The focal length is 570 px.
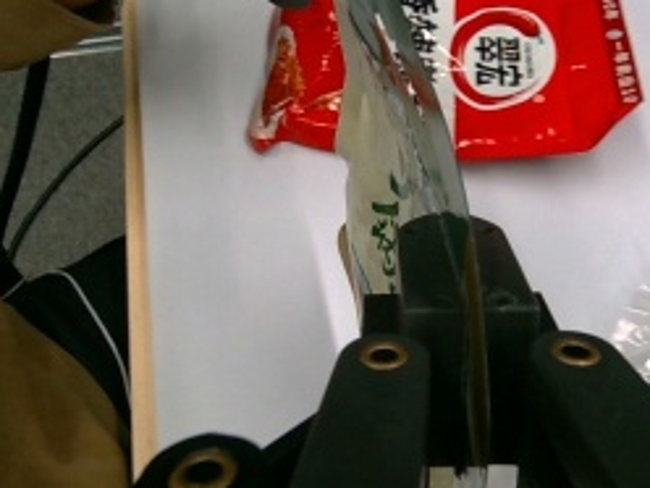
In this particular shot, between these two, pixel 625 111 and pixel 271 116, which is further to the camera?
pixel 271 116

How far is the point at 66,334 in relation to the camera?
0.377 metres

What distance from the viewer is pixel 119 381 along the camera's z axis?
0.359m

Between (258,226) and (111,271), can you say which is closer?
(258,226)

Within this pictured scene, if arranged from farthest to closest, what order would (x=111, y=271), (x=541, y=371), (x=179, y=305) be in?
1. (x=111, y=271)
2. (x=179, y=305)
3. (x=541, y=371)

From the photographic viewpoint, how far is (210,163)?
32.3 cm

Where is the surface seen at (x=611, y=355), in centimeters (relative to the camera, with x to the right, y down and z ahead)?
(3.5, 1.4, 6.7)

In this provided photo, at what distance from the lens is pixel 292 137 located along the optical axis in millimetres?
318

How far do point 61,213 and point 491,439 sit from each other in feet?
3.614

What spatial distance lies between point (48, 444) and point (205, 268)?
11.0cm

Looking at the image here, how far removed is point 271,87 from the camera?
1.042 ft

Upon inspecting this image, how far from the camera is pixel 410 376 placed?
0.215ft

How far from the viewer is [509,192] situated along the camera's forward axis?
300mm

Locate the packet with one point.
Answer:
[402, 156]

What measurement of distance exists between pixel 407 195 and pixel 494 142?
0.211 m

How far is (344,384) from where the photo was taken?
0.214 feet

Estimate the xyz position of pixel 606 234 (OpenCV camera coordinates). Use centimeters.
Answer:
(14.9, -0.5, 28.6)

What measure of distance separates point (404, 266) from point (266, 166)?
23.9 centimetres
